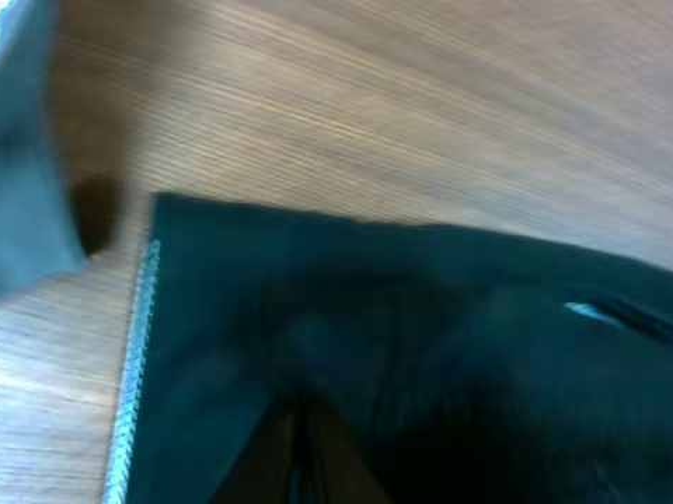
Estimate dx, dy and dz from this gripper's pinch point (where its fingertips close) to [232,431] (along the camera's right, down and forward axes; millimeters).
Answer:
(-26, 23, 47)

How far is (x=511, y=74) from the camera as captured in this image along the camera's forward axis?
0.187 m

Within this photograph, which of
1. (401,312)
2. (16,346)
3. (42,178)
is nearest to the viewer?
(42,178)

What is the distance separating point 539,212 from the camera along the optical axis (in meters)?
0.194

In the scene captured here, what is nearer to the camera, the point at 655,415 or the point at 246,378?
the point at 246,378

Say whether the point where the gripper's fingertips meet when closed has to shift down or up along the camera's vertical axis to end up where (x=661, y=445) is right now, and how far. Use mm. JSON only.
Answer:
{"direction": "down", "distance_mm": 53}

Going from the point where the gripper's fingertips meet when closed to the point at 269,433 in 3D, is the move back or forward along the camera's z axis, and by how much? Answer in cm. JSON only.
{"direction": "back", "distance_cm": 2.2}

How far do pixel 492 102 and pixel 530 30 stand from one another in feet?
0.121

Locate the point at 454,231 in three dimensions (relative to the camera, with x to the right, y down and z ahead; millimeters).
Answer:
(45, -8, 177)

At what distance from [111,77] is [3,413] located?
10.1cm

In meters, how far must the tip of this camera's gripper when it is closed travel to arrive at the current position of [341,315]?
0.064

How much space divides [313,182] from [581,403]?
5.78 inches

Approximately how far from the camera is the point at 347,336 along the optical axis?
0.158 meters

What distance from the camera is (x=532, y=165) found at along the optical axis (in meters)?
0.191

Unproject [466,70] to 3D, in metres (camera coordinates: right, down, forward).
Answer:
(0.050, -0.070, 0.178)

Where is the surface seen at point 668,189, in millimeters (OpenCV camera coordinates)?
(156, -29, 224)

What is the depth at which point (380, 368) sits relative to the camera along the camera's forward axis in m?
0.163

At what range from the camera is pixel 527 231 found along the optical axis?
191mm

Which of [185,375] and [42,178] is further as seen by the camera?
[185,375]

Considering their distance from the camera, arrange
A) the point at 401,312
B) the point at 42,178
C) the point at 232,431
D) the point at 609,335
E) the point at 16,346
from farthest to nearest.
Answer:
the point at 609,335 > the point at 401,312 > the point at 232,431 > the point at 16,346 > the point at 42,178

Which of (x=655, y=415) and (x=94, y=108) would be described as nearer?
(x=94, y=108)

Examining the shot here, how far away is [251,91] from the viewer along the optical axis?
0.479 ft

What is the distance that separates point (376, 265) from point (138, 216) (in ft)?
0.264

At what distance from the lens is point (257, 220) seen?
146mm

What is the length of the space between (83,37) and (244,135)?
5.4 centimetres

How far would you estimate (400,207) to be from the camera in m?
0.168

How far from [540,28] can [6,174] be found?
199 millimetres
